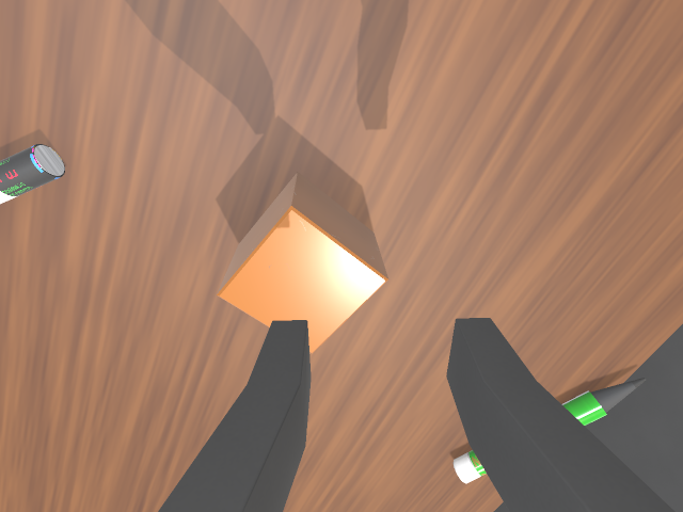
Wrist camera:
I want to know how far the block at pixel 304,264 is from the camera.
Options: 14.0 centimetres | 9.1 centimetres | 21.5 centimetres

14.0 centimetres

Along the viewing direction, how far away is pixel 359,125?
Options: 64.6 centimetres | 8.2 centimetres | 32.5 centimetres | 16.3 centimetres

16.3 centimetres

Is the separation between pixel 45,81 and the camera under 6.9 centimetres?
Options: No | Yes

No

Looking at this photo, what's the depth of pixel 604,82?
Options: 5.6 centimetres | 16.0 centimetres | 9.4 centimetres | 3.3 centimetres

16.0 centimetres

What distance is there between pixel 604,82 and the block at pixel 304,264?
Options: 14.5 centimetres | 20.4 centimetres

14.5 centimetres

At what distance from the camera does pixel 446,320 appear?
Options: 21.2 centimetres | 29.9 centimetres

21.2 centimetres

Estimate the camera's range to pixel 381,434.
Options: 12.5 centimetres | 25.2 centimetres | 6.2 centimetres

25.2 centimetres

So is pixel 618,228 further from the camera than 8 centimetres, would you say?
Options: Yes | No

Yes

